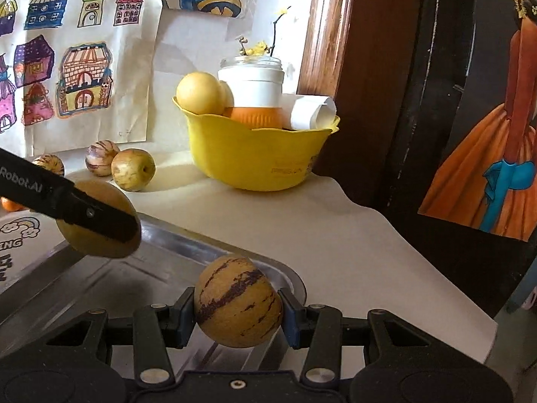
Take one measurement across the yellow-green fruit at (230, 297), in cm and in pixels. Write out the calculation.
Physical size ≈ 4.1 cm
Edge pixels: (208, 265), (261, 343)
Apparent size = sqrt((261 - 208)^2 + (343 - 265)^2) = 94 px
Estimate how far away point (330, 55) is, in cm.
34.2
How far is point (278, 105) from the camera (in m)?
0.324
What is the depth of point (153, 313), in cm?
8.7
